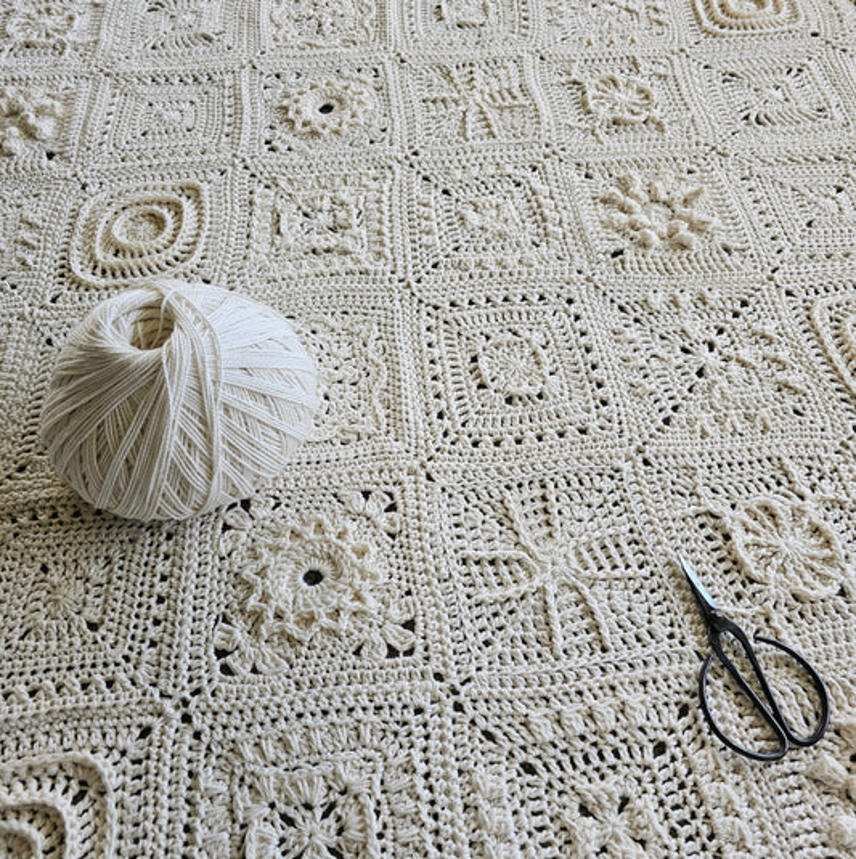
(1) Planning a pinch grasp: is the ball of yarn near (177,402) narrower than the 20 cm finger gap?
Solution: Yes
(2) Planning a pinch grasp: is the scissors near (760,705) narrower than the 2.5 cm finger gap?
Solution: No
